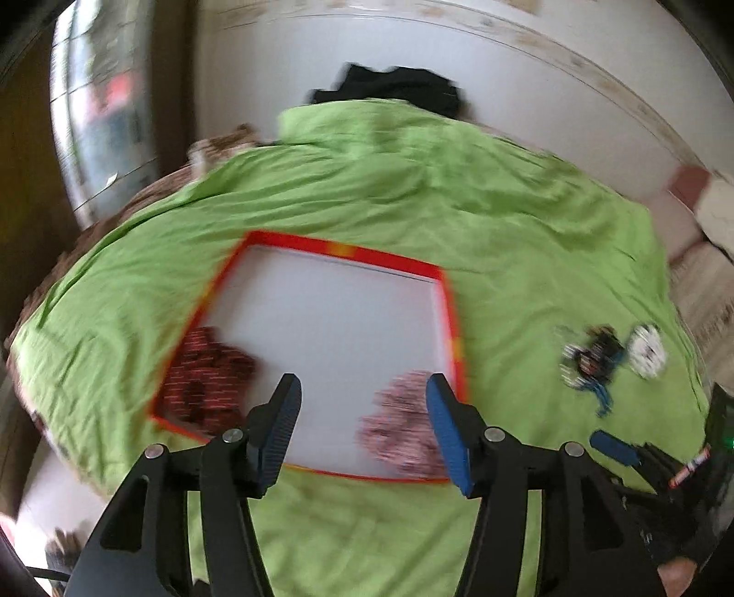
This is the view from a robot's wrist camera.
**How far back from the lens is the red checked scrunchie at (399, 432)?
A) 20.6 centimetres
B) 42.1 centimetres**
A

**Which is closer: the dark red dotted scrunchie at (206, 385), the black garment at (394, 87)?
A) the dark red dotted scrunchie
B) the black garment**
A

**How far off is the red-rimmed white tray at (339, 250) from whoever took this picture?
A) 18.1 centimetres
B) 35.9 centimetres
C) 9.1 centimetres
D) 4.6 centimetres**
B

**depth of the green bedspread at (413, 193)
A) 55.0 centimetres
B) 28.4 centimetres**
A

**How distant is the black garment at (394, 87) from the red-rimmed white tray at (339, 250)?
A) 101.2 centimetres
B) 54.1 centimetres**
B

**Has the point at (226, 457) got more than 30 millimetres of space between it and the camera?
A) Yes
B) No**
A

